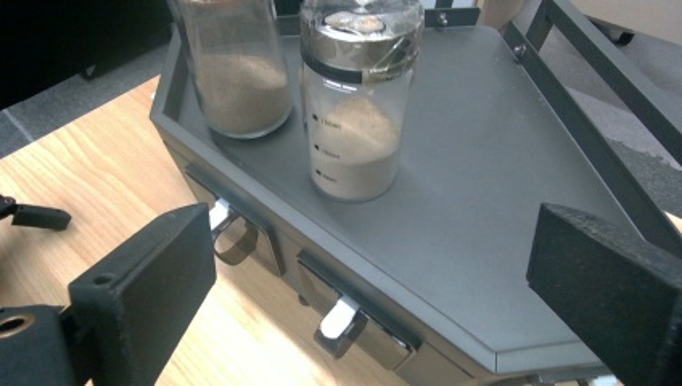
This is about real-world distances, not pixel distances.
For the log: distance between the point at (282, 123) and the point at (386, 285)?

0.133 metres

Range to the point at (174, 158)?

0.250 metres

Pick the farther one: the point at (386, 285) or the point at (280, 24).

The point at (280, 24)

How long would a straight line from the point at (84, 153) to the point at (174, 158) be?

0.211 metres

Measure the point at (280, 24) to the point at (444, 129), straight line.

0.176 metres

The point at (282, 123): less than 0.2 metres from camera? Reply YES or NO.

NO

